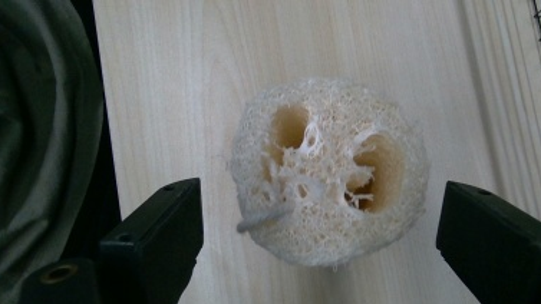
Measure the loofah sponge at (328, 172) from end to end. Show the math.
Physical size ≈ 5.9 cm
Edges: (231, 172), (426, 172)
Size in the image = 426 - 231 = 195 px
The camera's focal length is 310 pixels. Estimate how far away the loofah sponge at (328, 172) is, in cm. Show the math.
Distance from the camera = focal length * physical size / size in the image = 310 * 5.9 / 195 = 9.4 cm
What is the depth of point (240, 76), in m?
0.179
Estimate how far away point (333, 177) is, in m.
0.091
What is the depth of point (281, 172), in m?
0.092
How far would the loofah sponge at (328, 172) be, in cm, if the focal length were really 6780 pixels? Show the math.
Distance from the camera = focal length * physical size / size in the image = 6780 * 5.9 / 195 = 205.1 cm
